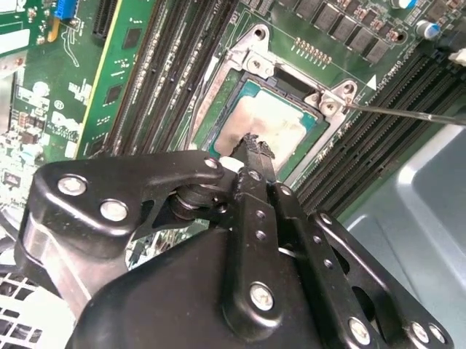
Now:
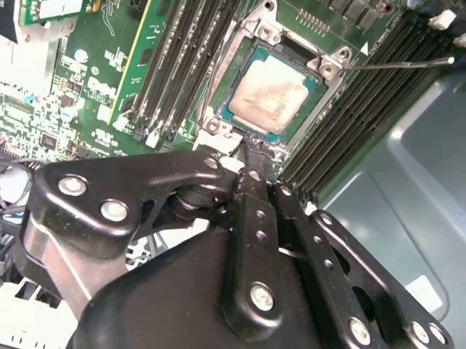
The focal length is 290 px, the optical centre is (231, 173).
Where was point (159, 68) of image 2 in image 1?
[132, 102]
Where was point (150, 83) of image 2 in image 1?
[123, 119]
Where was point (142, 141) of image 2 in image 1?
hidden
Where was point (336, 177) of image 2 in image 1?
[337, 218]
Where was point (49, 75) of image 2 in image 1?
[6, 109]
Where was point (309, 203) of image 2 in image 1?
hidden
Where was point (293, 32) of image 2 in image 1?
[288, 64]
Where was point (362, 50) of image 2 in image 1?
[369, 84]
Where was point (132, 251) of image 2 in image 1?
hidden
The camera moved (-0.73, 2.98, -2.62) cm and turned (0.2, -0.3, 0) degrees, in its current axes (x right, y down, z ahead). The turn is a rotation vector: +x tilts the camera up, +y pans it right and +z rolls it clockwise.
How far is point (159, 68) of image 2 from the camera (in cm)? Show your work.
In image 1: (132, 102)
Lens distortion: small
Without the rotation = (132, 102) rotated by (-0.2, 0.3, 0) degrees = (134, 103)
Shift in y = 103 − 68 = 35 px
Pixels from centre = 103 − 173 = -70 px
Depth = (focal length × move down − pixels from centre × move ahead) / shift = (290 × 2.98 − (-70) × (-2.62)) / 35 = (864.2 − 183.4) / 35 = 680.8 / 35 = 19.5 cm
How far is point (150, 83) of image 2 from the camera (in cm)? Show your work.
In image 1: (123, 119)
Lens distortion: small
Without the rotation = (123, 119) rotated by (-0.2, 0.3, 0) degrees = (125, 120)
Shift in y = 120 − 83 = 37 px
Pixels from centre = 120 − 173 = -53 px
Depth = (focal length × move down − pixels from centre × move ahead) / shift = (290 × 2.98 − (-53) × (-2.62)) / 37 = (864.2 − 138.86) / 37 = 725.34 / 37 = 19.6 cm
